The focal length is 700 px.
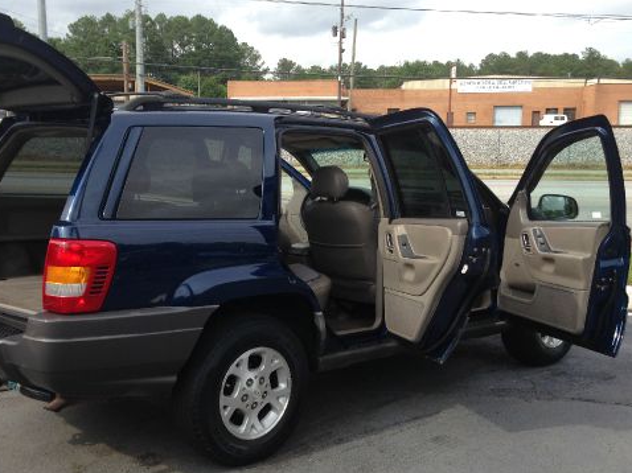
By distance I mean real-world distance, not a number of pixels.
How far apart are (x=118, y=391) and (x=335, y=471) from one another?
1.22 metres

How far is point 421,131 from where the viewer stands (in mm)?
4292

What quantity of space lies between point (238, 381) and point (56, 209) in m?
1.92

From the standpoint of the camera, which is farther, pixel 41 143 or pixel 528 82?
pixel 528 82

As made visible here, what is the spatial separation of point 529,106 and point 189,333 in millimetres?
64905

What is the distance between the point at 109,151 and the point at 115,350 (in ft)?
3.05

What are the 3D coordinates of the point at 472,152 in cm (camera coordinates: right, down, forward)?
(878, -471, 4011)

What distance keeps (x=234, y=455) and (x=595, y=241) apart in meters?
2.54

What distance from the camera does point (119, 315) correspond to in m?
3.12

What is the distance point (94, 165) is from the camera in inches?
126

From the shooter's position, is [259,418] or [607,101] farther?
[607,101]

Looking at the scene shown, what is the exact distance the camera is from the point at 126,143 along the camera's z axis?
330cm

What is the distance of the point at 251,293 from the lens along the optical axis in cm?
353

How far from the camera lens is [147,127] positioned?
3382 mm

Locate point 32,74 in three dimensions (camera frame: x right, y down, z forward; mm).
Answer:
(-1463, -837, 3568)

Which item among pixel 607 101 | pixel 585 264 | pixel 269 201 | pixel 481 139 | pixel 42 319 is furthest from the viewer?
pixel 607 101

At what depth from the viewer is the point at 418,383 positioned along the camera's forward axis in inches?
200

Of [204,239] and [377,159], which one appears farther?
[377,159]

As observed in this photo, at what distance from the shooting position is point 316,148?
5.24 metres

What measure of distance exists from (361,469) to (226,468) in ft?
2.33

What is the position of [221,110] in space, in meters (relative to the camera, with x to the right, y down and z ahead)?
(-0.51, -0.68, 3.76)

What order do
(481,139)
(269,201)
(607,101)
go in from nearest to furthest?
(269,201), (481,139), (607,101)

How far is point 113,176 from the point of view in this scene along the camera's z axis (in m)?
3.22
